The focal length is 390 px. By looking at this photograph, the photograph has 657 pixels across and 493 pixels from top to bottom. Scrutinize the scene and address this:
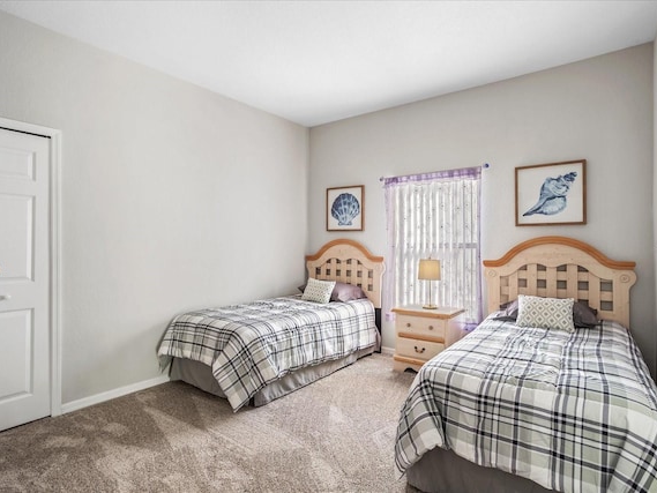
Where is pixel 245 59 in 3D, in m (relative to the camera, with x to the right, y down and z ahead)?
(-0.68, -1.53, 3.21)

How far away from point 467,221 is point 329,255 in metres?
1.68

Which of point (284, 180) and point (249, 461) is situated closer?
point (249, 461)

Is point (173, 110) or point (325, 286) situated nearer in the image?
point (173, 110)

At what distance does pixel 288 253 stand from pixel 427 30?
2.83m

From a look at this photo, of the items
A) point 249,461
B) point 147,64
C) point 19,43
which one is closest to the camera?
point 249,461

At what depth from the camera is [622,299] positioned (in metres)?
2.99

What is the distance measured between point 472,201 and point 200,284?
8.96 feet

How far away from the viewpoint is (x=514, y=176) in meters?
3.52

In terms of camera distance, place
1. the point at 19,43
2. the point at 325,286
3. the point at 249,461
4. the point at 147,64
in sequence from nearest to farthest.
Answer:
the point at 249,461 < the point at 19,43 < the point at 147,64 < the point at 325,286

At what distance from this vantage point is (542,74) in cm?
340

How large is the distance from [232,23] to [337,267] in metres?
2.79

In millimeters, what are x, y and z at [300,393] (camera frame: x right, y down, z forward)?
(-225, 1191, 3193)

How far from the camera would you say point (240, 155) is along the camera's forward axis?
417 cm

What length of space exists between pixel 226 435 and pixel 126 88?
2.78m

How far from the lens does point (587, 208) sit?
319 centimetres

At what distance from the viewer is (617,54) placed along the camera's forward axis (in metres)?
3.07

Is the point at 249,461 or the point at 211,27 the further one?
the point at 211,27

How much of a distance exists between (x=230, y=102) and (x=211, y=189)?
37.7 inches

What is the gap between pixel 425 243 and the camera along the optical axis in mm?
4078

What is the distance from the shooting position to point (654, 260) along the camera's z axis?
9.48 feet

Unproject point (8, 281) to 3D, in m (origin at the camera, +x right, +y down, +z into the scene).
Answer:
(-2.09, 0.23, 2.58)

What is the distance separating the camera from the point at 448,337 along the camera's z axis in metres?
3.49
